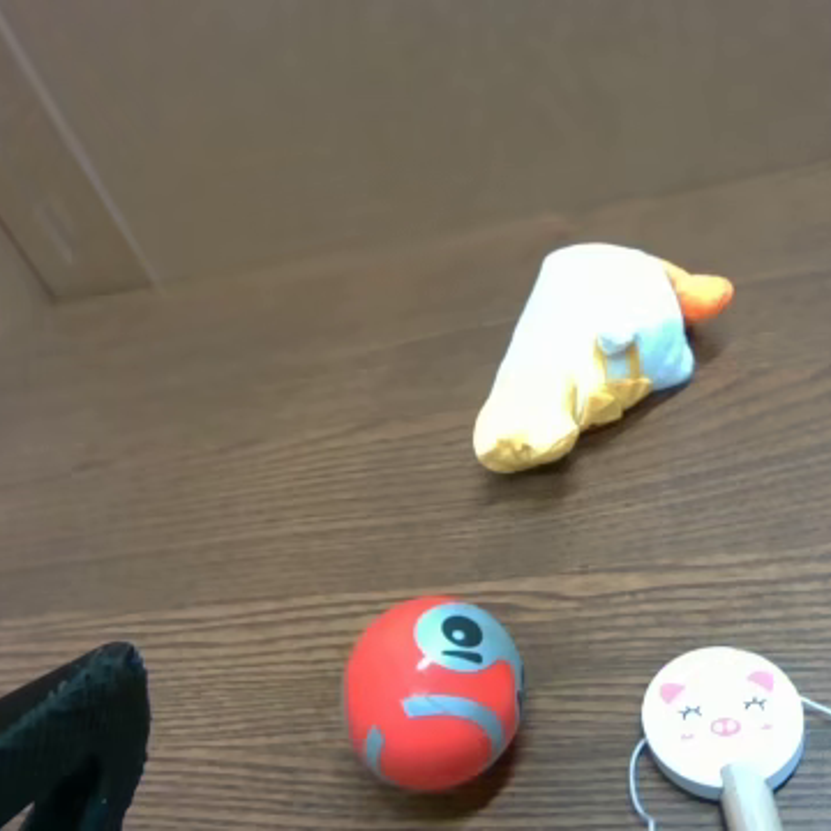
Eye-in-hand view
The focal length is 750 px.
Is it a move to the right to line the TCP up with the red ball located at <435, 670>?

no

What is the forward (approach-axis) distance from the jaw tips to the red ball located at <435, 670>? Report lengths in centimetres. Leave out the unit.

9.5

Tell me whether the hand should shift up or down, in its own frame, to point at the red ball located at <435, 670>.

down

